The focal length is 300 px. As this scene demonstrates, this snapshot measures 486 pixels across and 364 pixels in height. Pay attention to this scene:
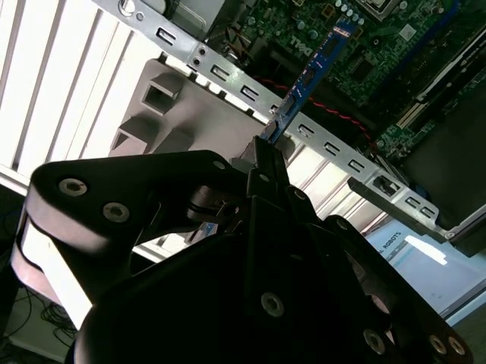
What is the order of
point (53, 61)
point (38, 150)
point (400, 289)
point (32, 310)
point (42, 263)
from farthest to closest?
1. point (32, 310)
2. point (38, 150)
3. point (53, 61)
4. point (400, 289)
5. point (42, 263)

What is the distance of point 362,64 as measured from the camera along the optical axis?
318 millimetres

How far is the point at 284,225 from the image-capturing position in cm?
9.3

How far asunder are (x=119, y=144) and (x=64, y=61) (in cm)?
11.4

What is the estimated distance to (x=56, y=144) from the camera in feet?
1.342

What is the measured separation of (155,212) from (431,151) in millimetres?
338

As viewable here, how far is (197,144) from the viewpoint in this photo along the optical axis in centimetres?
38.6

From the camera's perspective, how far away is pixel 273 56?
189 mm

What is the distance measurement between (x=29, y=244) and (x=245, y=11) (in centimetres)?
30.3

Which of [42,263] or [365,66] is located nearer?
[42,263]

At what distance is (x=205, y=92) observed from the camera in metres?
0.354

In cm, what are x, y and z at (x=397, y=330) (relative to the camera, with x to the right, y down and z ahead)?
(4.8, 4.7, 9.3)

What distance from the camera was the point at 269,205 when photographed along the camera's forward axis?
99 mm

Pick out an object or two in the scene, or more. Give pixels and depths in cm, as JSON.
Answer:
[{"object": "ram", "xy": [307, 76], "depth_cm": 15.3}]

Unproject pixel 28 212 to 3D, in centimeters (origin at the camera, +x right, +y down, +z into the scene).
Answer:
(-5.2, 0.8, 7.2)

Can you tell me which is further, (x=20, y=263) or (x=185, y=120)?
(x=185, y=120)

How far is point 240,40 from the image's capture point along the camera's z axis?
0.910 feet

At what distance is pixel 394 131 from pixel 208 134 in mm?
222
